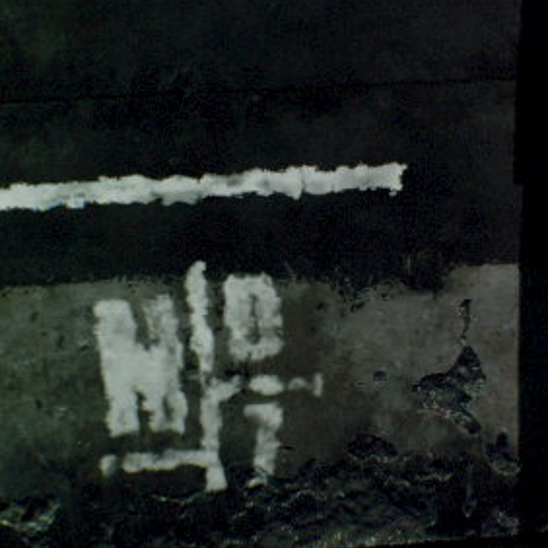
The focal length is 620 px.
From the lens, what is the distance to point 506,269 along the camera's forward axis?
10.5 ft

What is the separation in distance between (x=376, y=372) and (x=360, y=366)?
9 cm

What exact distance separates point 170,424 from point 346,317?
44.1 inches

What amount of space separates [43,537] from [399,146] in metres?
2.86

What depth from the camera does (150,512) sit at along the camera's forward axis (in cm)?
354

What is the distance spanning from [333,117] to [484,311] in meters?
1.31

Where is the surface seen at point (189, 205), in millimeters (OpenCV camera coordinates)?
(-412, -353, 3230)

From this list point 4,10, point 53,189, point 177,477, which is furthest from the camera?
point 177,477

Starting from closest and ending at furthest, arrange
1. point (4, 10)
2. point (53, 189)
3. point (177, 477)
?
point (4, 10) < point (53, 189) < point (177, 477)

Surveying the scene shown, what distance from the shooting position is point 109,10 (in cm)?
291

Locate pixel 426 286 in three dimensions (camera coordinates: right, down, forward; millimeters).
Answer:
(825, 66, 3247)

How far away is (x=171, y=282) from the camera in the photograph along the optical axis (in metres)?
3.32

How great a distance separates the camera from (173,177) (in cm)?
320

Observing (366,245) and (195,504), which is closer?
(366,245)

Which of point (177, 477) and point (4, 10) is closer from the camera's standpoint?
point (4, 10)

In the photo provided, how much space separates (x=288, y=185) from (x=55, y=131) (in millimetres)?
1160

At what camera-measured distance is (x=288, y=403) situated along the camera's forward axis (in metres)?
3.40

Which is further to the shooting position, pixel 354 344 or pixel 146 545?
pixel 146 545

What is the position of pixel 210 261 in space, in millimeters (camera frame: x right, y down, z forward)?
(-310, -67, 3284)

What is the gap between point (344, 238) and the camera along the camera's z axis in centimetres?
322

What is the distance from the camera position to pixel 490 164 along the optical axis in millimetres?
3094

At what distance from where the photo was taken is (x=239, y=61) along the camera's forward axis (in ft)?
9.82

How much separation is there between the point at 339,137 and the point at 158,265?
1.14 m
